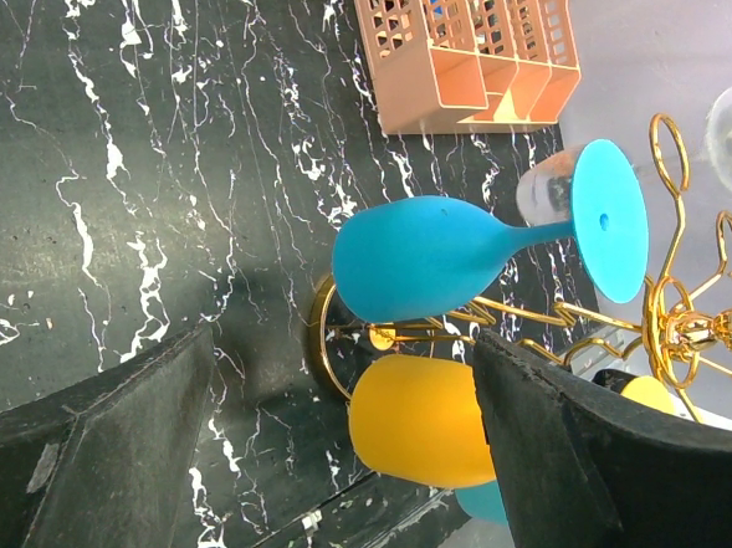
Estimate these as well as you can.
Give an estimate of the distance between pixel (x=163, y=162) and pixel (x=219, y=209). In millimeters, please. 60
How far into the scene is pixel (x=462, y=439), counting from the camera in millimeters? 265
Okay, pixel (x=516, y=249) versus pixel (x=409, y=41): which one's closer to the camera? pixel (x=516, y=249)
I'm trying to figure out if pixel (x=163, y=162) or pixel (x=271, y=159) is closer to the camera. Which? pixel (x=163, y=162)
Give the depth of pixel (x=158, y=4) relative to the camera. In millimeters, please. 407
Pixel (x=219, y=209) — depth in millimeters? 425
